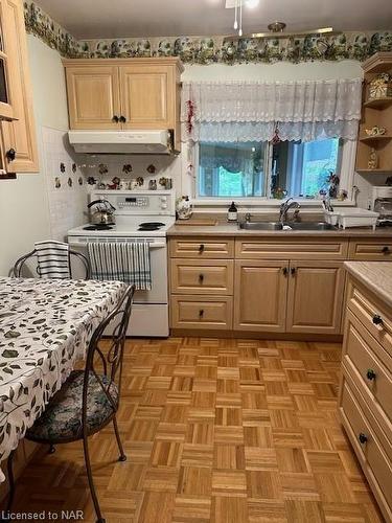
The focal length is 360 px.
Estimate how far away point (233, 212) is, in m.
3.229
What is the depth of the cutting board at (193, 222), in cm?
310.9
